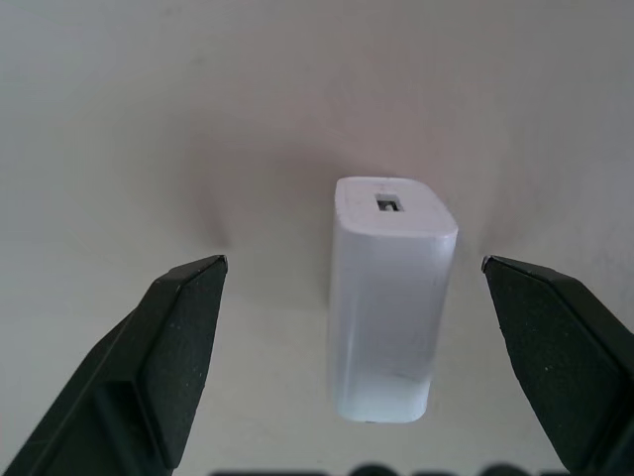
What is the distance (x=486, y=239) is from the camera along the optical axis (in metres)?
0.106

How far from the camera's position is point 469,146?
9.6 cm

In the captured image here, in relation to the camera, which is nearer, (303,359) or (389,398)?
(389,398)

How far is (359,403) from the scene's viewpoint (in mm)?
92

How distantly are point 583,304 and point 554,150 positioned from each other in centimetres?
4.4

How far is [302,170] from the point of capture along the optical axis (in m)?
0.100

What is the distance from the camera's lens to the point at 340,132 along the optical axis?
0.314ft

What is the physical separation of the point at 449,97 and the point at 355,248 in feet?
0.145

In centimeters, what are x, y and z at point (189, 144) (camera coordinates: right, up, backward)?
(-3.2, 2.4, -9.8)

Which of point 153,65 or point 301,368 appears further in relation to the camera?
point 301,368

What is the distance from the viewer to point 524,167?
0.097 metres

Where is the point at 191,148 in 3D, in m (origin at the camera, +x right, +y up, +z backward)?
(-0.032, 0.023, -0.098)

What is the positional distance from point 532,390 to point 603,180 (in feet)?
0.186

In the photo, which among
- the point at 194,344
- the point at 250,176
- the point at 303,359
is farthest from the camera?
the point at 303,359

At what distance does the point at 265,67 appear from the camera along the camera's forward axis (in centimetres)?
9.1

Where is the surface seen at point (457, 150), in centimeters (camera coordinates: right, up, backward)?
(3.5, 2.2, -9.6)

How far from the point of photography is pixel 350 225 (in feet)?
0.258

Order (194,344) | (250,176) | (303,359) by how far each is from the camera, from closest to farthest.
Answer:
(194,344)
(250,176)
(303,359)

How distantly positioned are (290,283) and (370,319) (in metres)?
0.035

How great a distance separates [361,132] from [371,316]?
45mm

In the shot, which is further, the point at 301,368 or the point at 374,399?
the point at 301,368

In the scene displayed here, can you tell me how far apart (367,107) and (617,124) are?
6.0 centimetres

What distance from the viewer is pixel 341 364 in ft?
0.293
